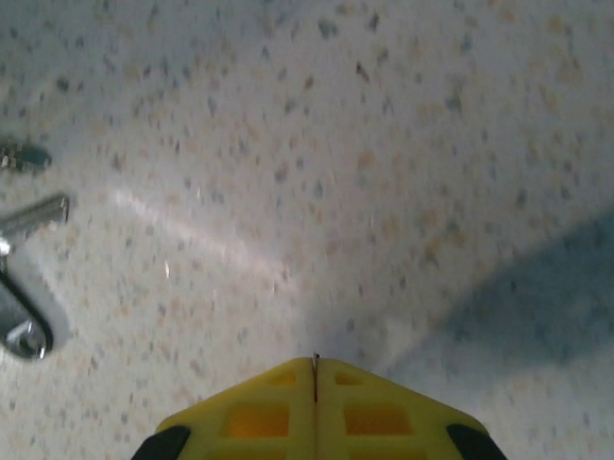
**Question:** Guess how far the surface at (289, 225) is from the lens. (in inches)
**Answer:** Depth: 4.2 inches.

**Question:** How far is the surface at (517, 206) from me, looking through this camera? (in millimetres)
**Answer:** About 92 millimetres from the camera.

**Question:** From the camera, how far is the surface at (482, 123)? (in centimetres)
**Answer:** Looks like 8.9 centimetres.

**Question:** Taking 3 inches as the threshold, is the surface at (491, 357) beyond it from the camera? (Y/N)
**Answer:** Y.

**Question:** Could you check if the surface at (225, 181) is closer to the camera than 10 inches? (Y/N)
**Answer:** Y.

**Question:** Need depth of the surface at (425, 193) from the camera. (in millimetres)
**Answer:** Estimated at 96 millimetres.

